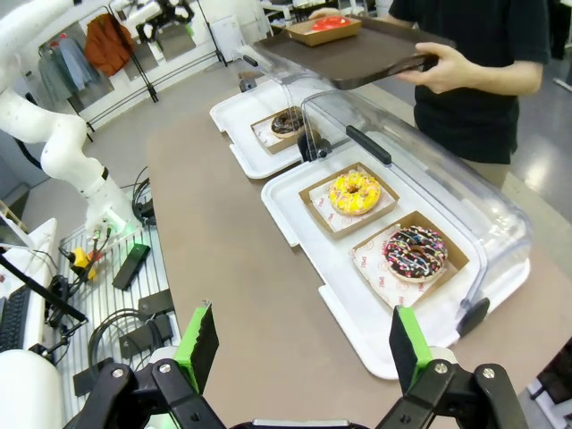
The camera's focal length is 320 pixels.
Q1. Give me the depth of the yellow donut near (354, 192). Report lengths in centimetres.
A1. 58.2

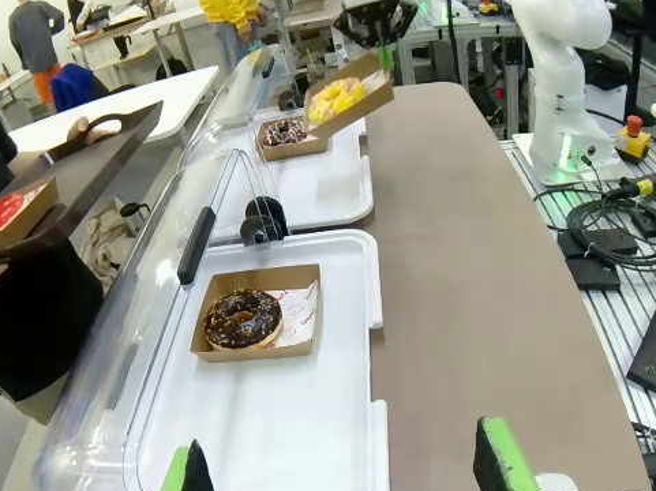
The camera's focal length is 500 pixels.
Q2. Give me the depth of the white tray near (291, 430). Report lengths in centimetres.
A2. 47.7

